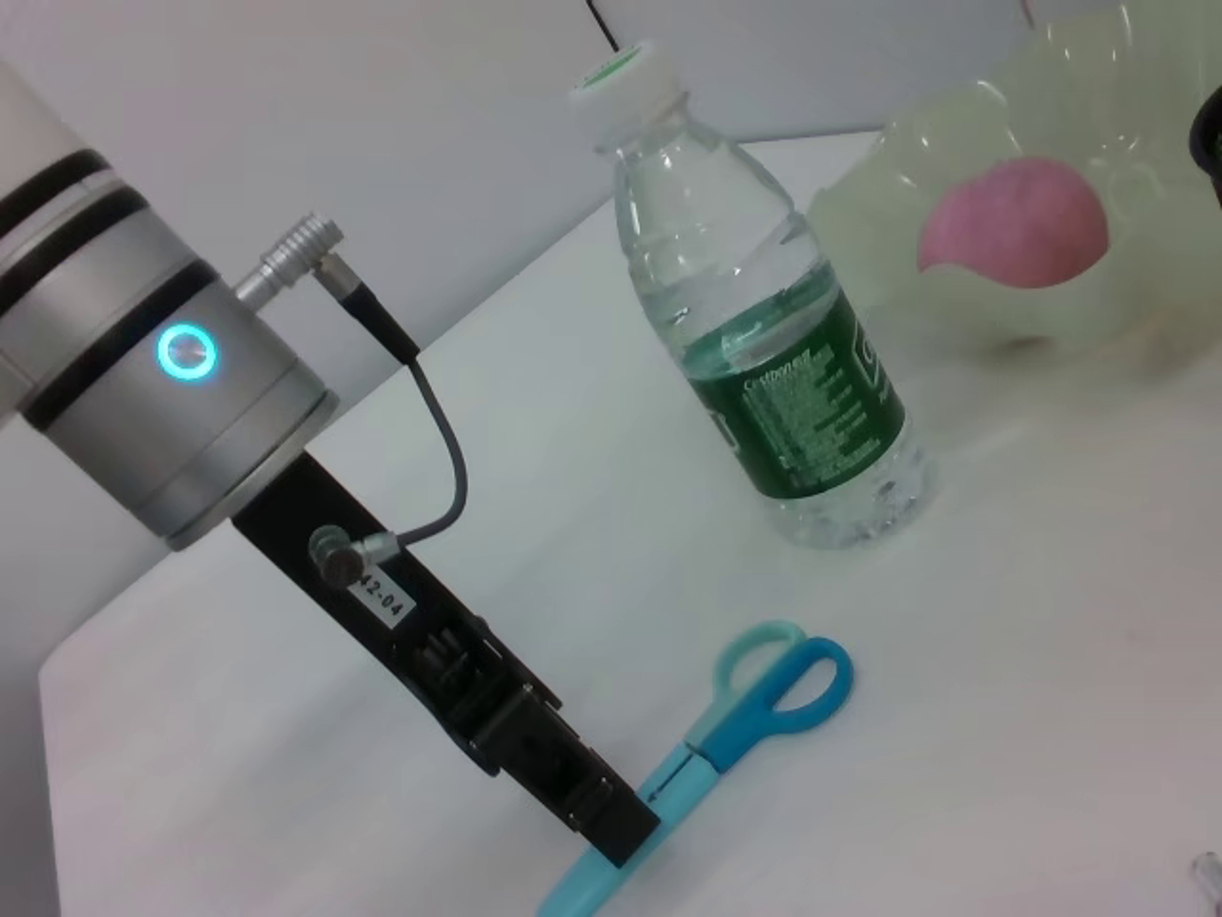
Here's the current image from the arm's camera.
Question: how wide is the upright bottle at x=766, y=362, more than 10 centimeters? Answer yes or no.
Answer: No.

Question: Along the viewing direction, how far away is the upright bottle at x=766, y=362? Round it.
Answer: About 36 centimeters.

Question: Estimate the camera's range to the scissors at x=737, y=730. Round it.
Answer: About 35 centimeters.

